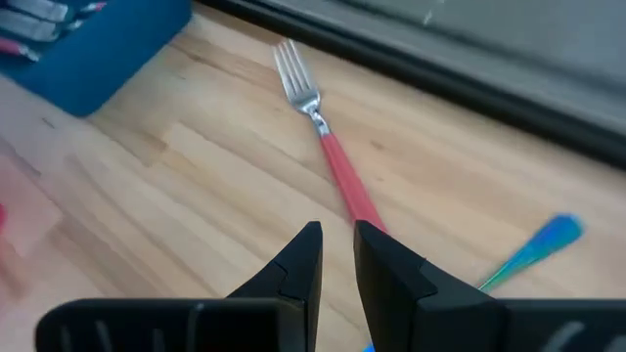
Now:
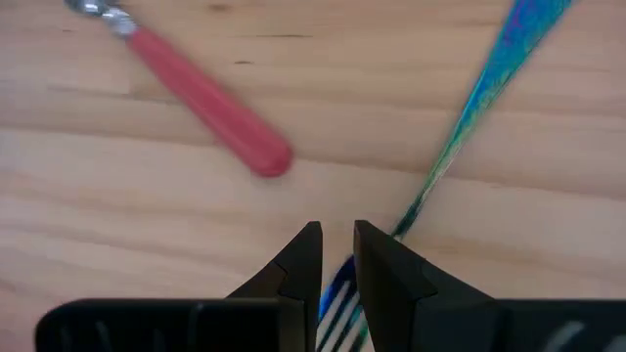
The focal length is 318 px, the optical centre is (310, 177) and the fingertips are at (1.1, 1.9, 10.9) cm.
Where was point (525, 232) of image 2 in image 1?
out of view
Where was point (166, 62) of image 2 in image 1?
[339, 157]
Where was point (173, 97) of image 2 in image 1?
[329, 176]
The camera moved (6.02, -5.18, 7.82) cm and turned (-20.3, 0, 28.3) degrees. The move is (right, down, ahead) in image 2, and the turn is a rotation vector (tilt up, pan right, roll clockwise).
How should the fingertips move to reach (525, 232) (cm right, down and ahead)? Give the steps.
Same point in image 1: out of view, so can't triangulate
Depth by eye: about 12.1 cm
Right of the camera = (x - centre x) * depth / focal length = (525 - 310) * 12.1 / 318 = 8.2 cm
Down from the camera = (y - centre y) * depth / focal length = (232 - 177) * 12.1 / 318 = 2.1 cm
From the fingertips = (right, down, depth) - fingertips = (8.2, 2.1, 12.1) - (1.1, 1.9, 10.9) = (7.1, 0.2, 1.2) cm
Between the fingers? no
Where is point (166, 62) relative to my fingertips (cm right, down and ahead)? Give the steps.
Same point in image 1: (339, 157)
Lens distortion: small
Without the rotation = (339, 157) rotated by (20.3, 0, -28.3) degrees = (298, 28)
Shift in x = 298 - 166 = 132 px
Pixels from centre = 298 - 310 = -12 px
Depth = (focal length * move right - pixels from centre * move ahead) / shift = (318 * 6.02 - (-12) * 7.82) / 132 = (1914.36 - (-93.84)) / 132 = 2008.2 / 132 = 15.2 cm
Right of the camera = (x - centre x) * depth / focal length = (166 - 310) * 15.2 / 318 = -6.9 cm
Down from the camera = (y - centre y) * depth / focal length = (62 - 177) * 15.2 / 318 = -5.5 cm
From the fingertips = (right, down, depth) - fingertips = (-6.9, -5.5, 15.2) - (1.1, 1.9, 10.9) = (-8.0, -7.4, 4.3) cm
Between the fingers? no
